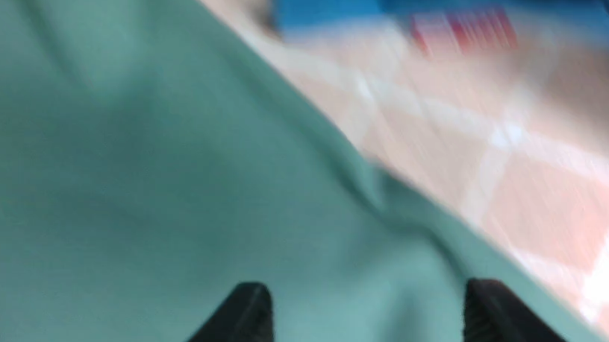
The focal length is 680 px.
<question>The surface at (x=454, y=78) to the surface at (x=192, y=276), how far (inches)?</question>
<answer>Roughly 4.1 inches</answer>
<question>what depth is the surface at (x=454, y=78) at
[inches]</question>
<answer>Roughly 8.6 inches</answer>
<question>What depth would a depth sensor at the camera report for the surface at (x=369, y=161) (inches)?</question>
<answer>Roughly 8.6 inches</answer>
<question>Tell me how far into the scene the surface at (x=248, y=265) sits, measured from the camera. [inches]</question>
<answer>Roughly 8.4 inches</answer>
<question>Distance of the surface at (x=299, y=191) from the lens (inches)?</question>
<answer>Roughly 8.5 inches</answer>
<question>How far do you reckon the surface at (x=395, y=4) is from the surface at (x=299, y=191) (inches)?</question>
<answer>Roughly 2.7 inches</answer>
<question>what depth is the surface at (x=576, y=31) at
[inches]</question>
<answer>Roughly 8.5 inches</answer>
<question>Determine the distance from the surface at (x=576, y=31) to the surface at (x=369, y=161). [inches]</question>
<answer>Roughly 3.2 inches</answer>
